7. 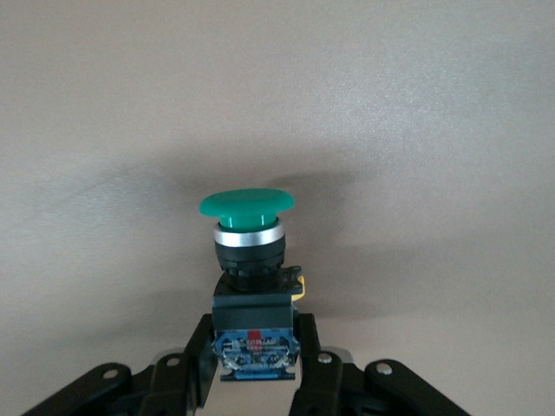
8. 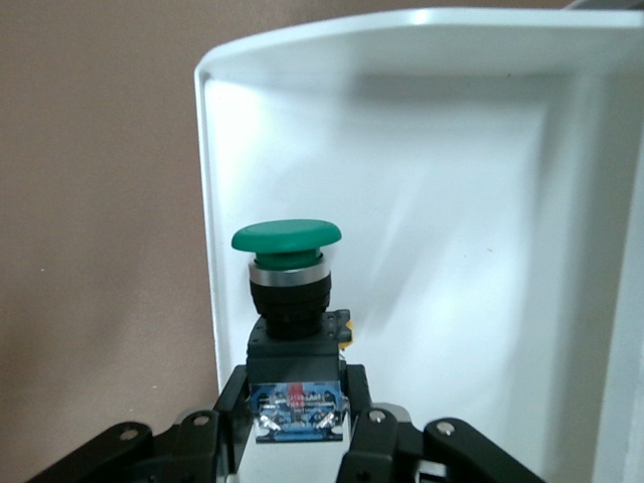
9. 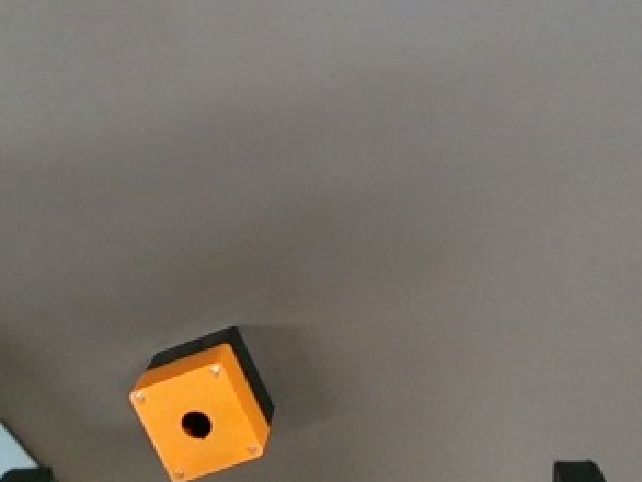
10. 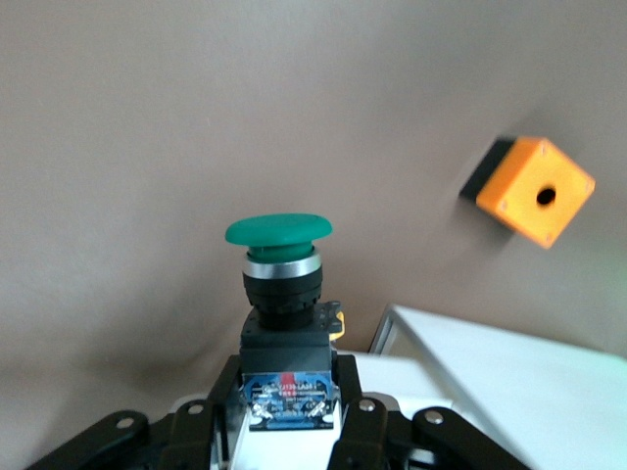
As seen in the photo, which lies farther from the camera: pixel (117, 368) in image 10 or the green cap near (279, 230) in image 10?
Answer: pixel (117, 368) in image 10
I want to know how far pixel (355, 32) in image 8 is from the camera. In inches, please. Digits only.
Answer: 4.8
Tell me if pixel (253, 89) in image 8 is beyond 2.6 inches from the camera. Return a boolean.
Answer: true
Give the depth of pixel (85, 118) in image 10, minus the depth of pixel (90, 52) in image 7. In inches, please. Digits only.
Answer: 5.6
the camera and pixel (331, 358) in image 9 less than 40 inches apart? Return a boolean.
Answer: true
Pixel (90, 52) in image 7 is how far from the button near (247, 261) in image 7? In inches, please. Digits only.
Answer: 5.1
